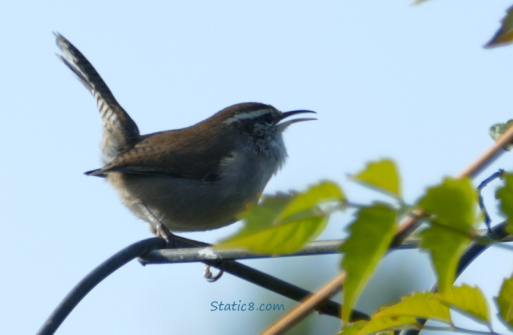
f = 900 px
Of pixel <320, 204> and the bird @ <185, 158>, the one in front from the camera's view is pixel <320, 204>.
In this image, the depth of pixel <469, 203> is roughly 0.145 metres.
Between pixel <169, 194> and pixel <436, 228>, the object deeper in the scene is pixel <169, 194>.
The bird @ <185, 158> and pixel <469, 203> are 0.197 metres apart.
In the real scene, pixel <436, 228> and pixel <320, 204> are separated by 0.019 metres, point to point.
